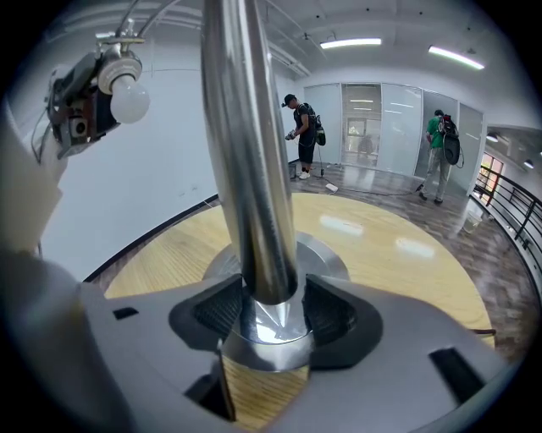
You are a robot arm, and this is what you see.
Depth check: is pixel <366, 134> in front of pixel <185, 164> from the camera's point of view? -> No.
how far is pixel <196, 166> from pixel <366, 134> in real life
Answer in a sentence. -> My estimate is 4.30 metres.
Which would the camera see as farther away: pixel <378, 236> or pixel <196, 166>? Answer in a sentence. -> Pixel <196, 166> is deeper.
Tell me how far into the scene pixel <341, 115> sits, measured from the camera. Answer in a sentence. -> I'd estimate 2.93 metres.
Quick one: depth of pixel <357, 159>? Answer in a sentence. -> It's about 3.27 metres away.
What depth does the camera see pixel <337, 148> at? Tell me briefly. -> About 3.51 metres.
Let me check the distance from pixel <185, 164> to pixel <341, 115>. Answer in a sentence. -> My estimate is 4.21 metres.
